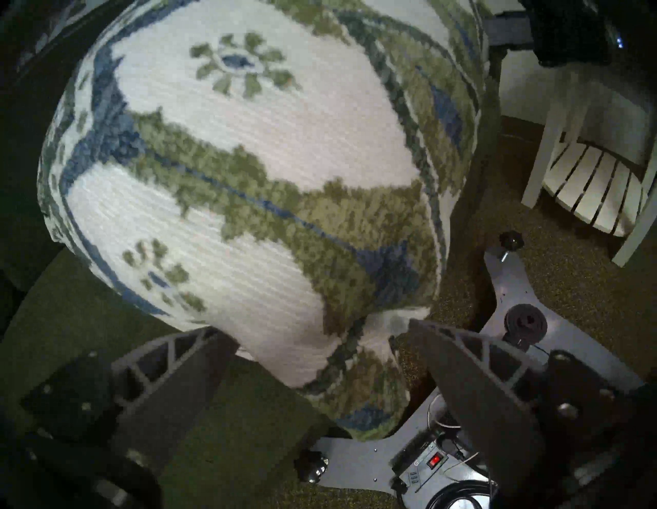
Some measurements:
Prompt: Camera-to-point at (366, 495) range? Tell me briefly.
Response: The point at (366, 495) sits about 477 mm away.

Prompt: Measure the point at (473, 217) to the point at (459, 407), straight line. Tell me briefly.
Response: Close to 909 mm.

Prompt: Which is the more faraway one, the point at (384, 485) or the point at (473, 217)? Tell me briefly.
Response: Looks like the point at (473, 217).

Prompt: Measured from the camera, is the point at (390, 444) farther than the point at (453, 275)? Write 1 for yes and 0 for no.
Response: 0

Prompt: Quick check: how far is the point at (366, 495) from the point at (453, 275)? Tell me briefly.
Response: Approximately 619 mm.

